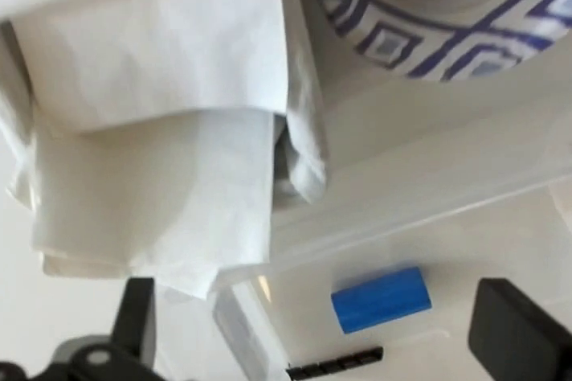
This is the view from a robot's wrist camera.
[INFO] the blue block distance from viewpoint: 40.7 centimetres
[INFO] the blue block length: 6.3 centimetres
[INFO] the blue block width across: 3.0 centimetres
